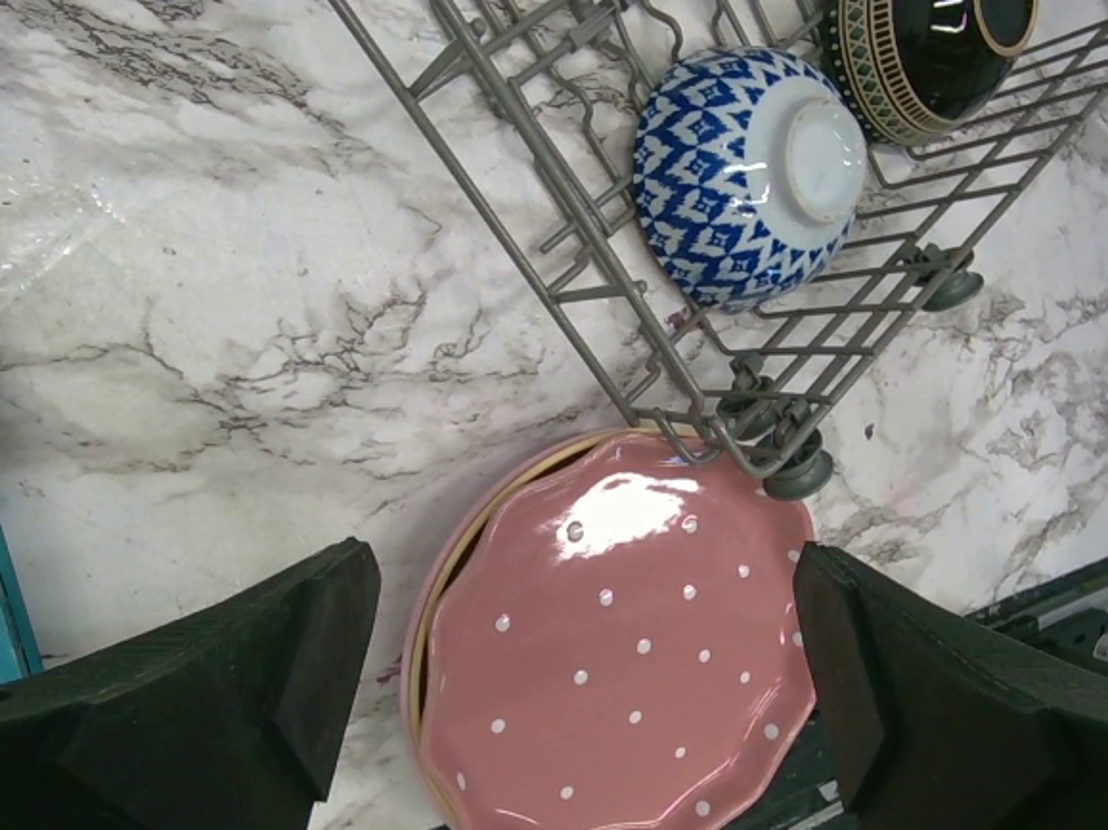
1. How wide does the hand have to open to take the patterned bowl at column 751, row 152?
0.097 meters
